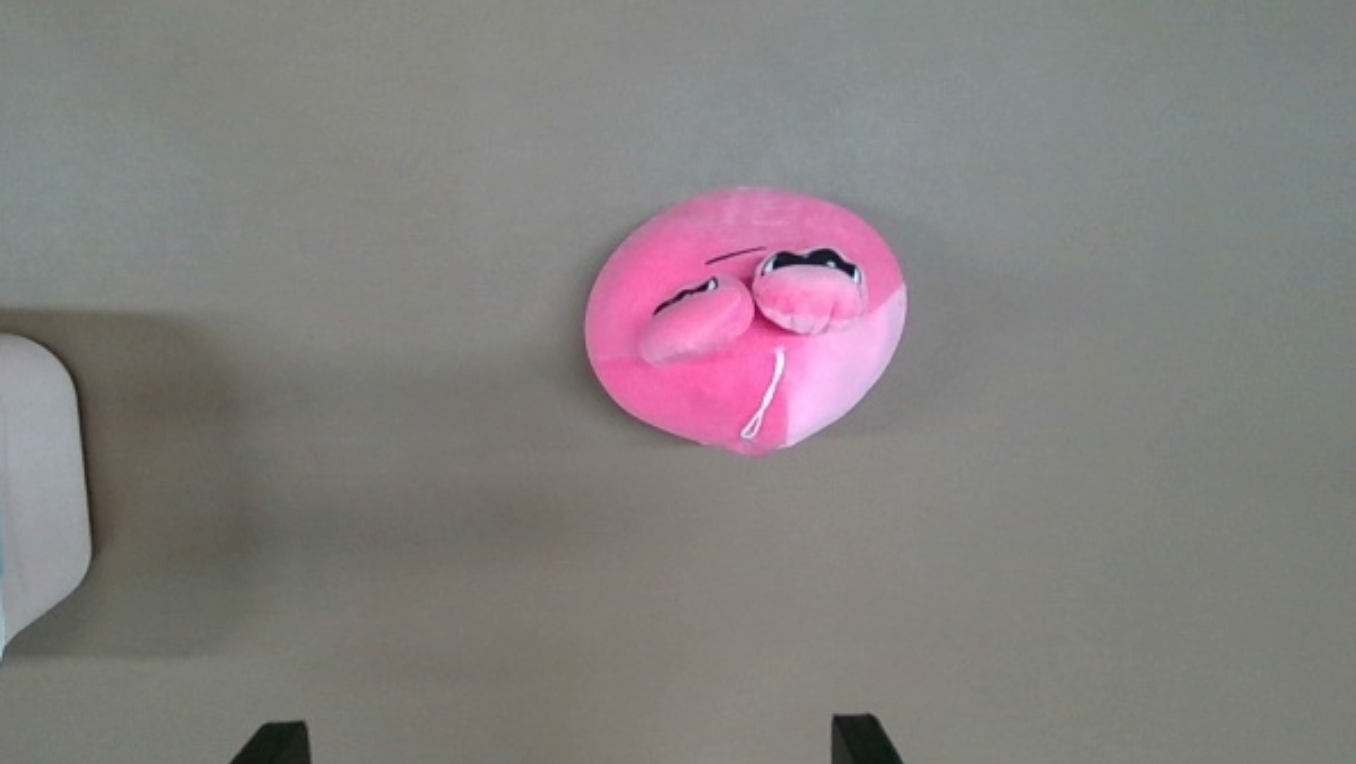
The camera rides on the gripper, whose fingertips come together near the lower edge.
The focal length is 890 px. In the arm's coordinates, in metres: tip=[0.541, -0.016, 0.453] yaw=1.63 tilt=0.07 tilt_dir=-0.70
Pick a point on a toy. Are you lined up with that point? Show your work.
Toy: at (746, 318)
Going straight down, the gripper lands at: (636, 410)
Error right in the picture ~ 0.058 m
Error up in the picture ~ 0.059 m
Picture right, in the arm's axes = (cos(yaw), sin(yaw)) = (cos(1.63), sin(1.63)) = (-0.059, 0.998)
Picture up, in the arm's axes = (-sin(yaw), cos(yaw)) = (-0.998, -0.059)
Move = error right * picture right + error up * picture up = 0.058 * (-0.059, 0.998) + 0.059 * (-0.998, -0.059) = (-0.062, 0.054) m
Goal = tip + move = (0.541, -0.016) + (-0.062, 0.054) = (0.479, 0.038) m
Distance to move = sqrt((-0.062)**2 + 0.054**2) = 0.082 m
Lined up (within 0.02 m)? 0.082 >= 0.02, so no
